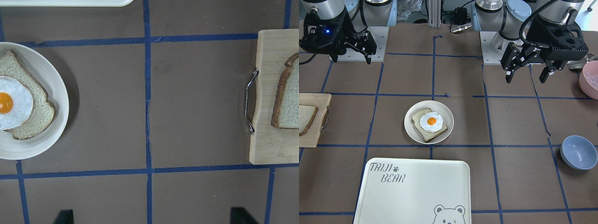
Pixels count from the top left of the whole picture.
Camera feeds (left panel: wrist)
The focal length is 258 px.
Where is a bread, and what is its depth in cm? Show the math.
Location: (295, 91)
Edge pixels: (289, 57), (289, 128)
Size in the image = 128 - 57 = 71 px
Real size: about 12.1 cm
Distance = focal length * real size / size in the image = 258 * 12.1 / 71 = 44.0 cm
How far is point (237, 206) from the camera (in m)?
0.509
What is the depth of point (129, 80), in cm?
45.0
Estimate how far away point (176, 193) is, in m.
0.500
